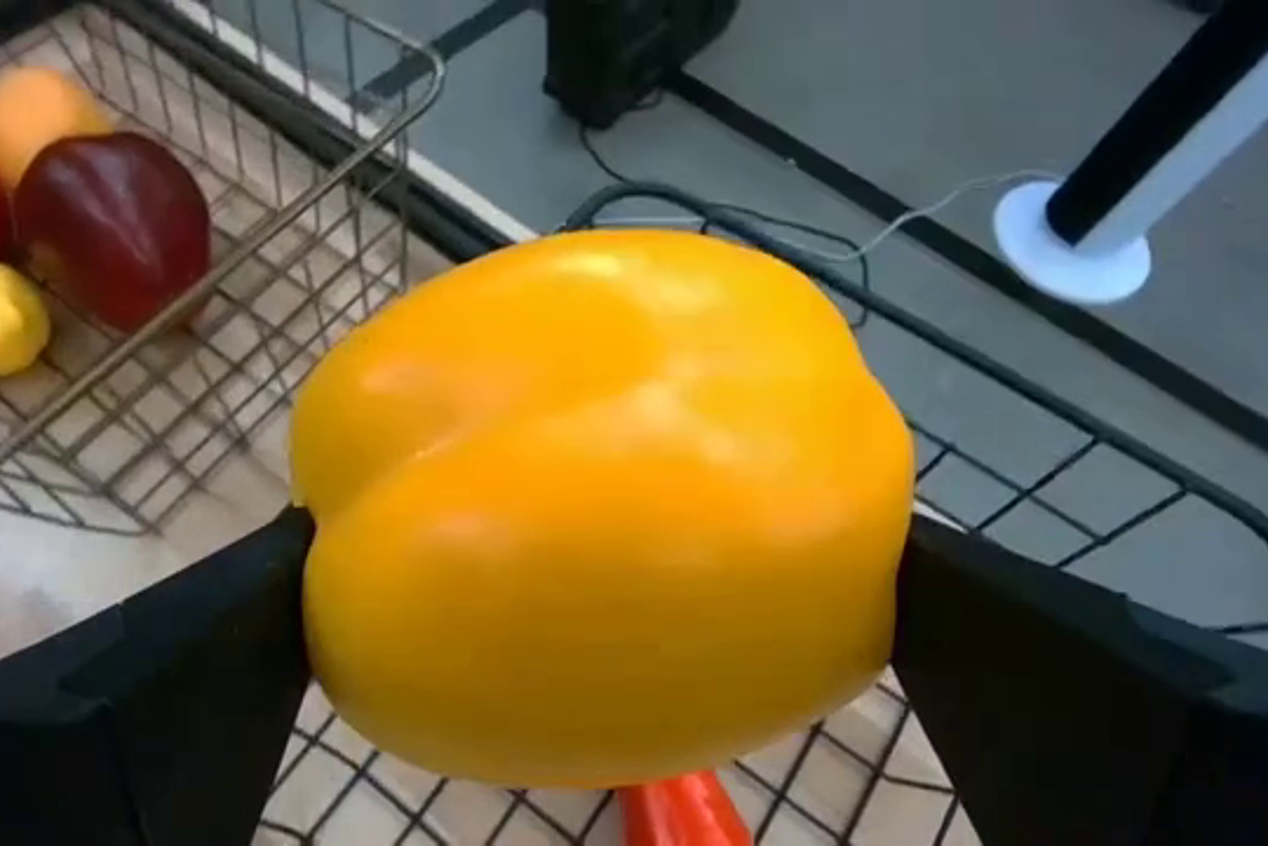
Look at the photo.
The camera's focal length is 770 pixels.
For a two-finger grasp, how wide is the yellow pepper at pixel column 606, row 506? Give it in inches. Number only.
2.9
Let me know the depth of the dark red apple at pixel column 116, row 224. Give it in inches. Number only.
12.4
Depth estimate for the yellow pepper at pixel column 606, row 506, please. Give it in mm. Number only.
81
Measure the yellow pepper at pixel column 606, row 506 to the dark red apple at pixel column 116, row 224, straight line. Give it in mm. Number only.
309
